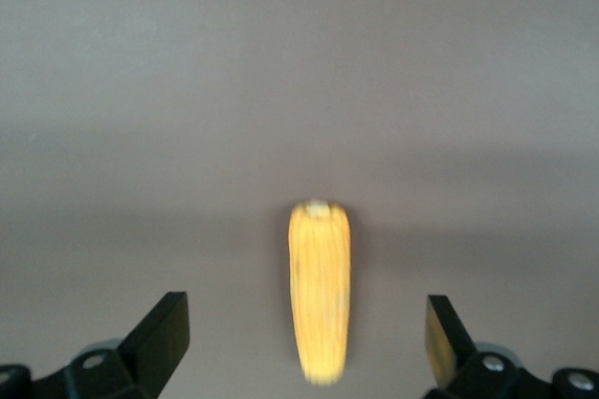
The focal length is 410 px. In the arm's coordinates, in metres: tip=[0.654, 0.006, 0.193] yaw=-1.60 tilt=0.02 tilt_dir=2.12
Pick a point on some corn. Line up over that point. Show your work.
Corn: pixel (319, 239)
Where the gripper would land: (327, 197)
Gap right in the picture ≈ -0.005 m
Gap up in the picture ≈ -0.026 m
Picture right, in the arm's axes = (cos(yaw), sin(yaw)) = (cos(-1.60), sin(-1.60)) = (-0.029, -1.000)
Picture up, in the arm's axes = (-sin(yaw), cos(yaw)) = (1.000, -0.029)
Move = gap right * picture right + gap up * picture up = -0.005 * (-0.029, -1.000) + (-0.026) * (1.000, -0.029) = (-0.026, 0.006) m
Target = tip + move = (0.654, 0.006) + (-0.026, 0.006) = (0.628, 0.012) m
Distance to move = sqrt((-0.026)^2 + 0.006^2) = 0.027 m
Already lined up (within 0.02 m)? 0.027 >= 0.02, so no
